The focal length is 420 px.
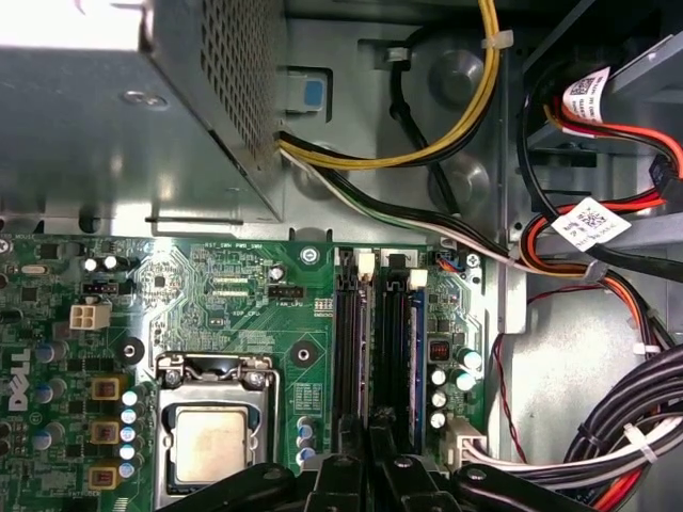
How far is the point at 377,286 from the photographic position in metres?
0.18

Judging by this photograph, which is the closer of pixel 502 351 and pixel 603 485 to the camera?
pixel 603 485

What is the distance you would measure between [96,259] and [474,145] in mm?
178

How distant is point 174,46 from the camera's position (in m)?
0.05

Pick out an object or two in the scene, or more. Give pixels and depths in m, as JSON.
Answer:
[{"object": "processor socket", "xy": [215, 437], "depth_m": 0.177}, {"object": "green motherboard", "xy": [247, 289], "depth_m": 0.185}, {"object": "power supply box", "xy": [129, 107], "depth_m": 0.061}]

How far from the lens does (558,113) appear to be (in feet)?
0.48

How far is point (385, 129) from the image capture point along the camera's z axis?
20.1 centimetres

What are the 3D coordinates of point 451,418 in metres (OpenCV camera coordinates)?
(0.047, 0.066, 0.178)

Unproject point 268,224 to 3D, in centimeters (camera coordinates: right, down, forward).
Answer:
(-3.3, -1.7, 19.4)

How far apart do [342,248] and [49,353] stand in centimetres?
12.9

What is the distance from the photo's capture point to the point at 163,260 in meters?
0.18

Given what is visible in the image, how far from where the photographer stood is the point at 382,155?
200 millimetres

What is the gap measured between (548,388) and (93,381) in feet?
0.68

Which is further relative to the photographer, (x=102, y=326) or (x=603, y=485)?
(x=102, y=326)

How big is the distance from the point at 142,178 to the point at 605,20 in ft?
0.51

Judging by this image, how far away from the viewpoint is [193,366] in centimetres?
18.0

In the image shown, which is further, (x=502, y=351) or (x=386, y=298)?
(x=502, y=351)

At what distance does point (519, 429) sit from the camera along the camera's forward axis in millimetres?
202
